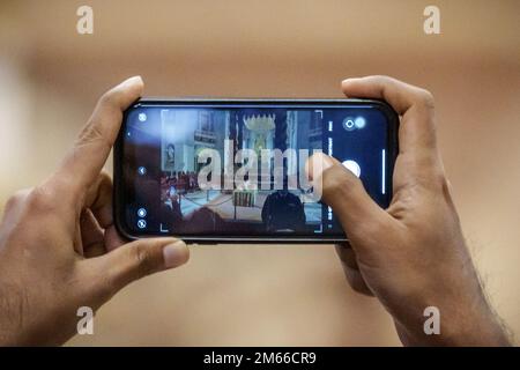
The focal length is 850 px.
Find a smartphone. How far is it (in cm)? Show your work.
Pixel: (245, 168)
Endpoints: (116, 182), (395, 152)
Apparent size = √((395 − 116)² + (182 − 152)²) = 281 px
Actual size ≈ 15.2 cm
Depth = focal length × actual size / apparent size = 850 × 15.2 / 281 = 46.0 cm
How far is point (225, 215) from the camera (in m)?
0.464
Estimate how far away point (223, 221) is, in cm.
46.4
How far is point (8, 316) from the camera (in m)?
0.436
